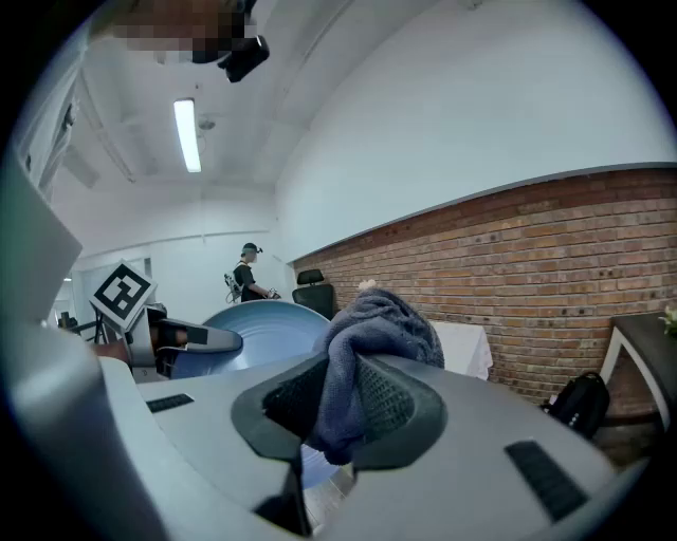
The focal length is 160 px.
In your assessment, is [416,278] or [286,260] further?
[286,260]

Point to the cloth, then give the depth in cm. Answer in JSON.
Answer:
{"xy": [376, 339], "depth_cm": 9.8}

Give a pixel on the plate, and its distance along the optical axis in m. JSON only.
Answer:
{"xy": [249, 332], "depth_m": 0.208}

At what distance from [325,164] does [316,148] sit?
37.0 centimetres

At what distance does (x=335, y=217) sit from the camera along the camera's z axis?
1.602 metres

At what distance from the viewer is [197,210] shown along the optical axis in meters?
2.359

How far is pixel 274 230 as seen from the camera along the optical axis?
3.246 meters

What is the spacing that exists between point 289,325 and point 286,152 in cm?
310.0

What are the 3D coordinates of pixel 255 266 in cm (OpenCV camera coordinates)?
(-170.3, -11.5, 298.4)

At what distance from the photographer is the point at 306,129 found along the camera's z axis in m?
1.862

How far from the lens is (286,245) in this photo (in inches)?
118.79

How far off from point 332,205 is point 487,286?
1510mm

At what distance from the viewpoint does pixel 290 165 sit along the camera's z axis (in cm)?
242.2

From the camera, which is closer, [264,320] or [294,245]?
[264,320]

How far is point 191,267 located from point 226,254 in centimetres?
71.5

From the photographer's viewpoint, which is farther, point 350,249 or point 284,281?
point 284,281

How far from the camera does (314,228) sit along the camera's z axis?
198.8cm

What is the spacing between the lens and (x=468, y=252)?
2.657ft

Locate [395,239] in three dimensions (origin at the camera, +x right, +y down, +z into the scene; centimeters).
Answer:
(44.0, -26.9, 123.8)
